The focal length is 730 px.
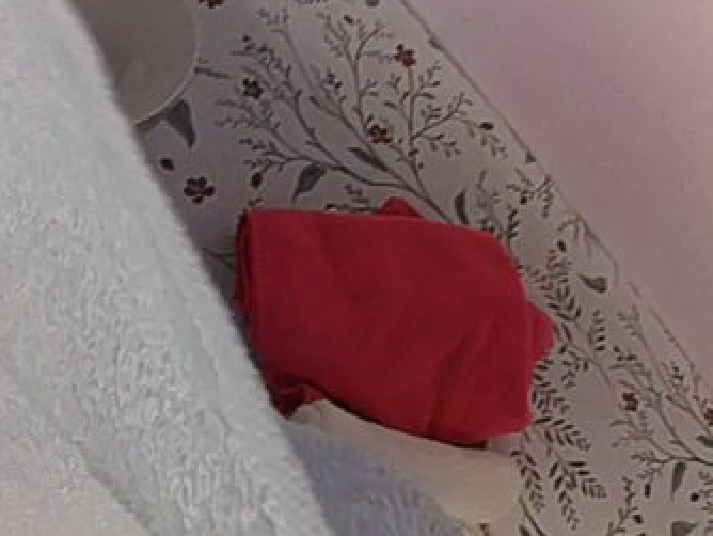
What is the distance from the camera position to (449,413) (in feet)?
1.27

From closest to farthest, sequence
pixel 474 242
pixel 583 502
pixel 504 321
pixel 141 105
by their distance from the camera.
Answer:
1. pixel 141 105
2. pixel 504 321
3. pixel 474 242
4. pixel 583 502

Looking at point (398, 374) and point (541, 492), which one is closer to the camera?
point (398, 374)

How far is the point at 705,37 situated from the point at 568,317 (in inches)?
8.34

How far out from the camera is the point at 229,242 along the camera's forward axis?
407 millimetres

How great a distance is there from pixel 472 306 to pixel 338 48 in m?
0.21

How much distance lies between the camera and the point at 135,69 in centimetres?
37.9

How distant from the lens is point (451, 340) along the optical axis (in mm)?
381

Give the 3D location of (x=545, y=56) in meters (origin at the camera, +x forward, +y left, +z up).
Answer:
(0.474, -0.129, 0.145)

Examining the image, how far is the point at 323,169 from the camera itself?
44.8 cm

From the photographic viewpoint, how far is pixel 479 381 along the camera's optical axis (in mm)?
384

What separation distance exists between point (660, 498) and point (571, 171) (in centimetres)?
24.9

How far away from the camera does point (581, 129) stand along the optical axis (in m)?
0.49

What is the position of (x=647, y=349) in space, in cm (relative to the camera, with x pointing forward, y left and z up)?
(51.4, -21.7, -6.3)

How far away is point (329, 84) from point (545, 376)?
24.1 cm

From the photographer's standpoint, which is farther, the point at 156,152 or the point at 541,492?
the point at 541,492

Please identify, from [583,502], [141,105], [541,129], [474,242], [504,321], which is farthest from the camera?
[541,129]

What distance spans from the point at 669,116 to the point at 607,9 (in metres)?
0.08

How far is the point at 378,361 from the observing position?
37.2 cm

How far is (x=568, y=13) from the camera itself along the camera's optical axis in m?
0.44

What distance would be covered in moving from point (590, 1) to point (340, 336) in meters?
0.26

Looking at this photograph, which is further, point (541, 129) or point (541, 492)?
point (541, 129)

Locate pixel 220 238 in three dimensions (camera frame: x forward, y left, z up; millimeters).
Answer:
(405, 76, 16)
